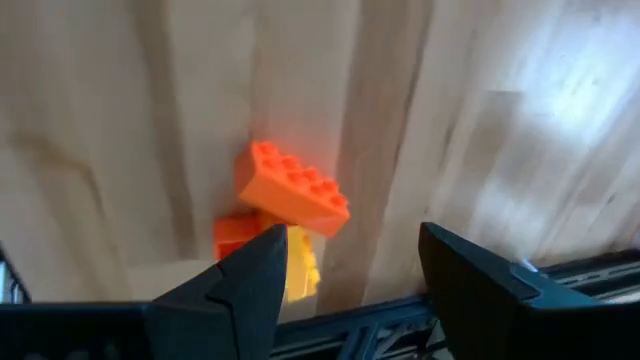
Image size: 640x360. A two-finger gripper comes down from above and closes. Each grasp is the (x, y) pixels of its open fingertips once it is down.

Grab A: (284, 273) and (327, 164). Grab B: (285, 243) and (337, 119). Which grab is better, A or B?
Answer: A

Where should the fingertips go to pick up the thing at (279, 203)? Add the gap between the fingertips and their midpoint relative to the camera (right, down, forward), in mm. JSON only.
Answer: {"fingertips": [[250, 242], [369, 178]], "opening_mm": 86, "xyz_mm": [-10, 19, 206]}

